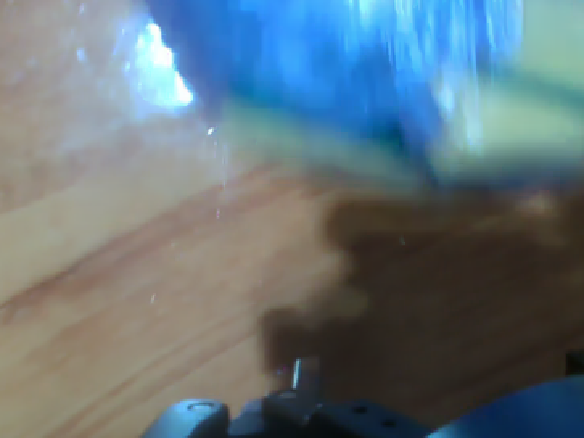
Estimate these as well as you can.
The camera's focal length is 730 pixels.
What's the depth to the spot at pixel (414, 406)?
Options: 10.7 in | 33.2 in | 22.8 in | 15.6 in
15.6 in
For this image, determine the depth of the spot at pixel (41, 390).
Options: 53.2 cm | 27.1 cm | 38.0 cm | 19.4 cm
38.0 cm
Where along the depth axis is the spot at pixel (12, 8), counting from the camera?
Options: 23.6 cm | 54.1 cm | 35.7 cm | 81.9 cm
35.7 cm
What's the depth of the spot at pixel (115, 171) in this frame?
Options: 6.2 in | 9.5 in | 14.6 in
14.6 in
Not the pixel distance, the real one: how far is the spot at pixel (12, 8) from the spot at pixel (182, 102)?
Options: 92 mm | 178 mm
92 mm
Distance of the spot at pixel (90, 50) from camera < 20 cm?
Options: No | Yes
No
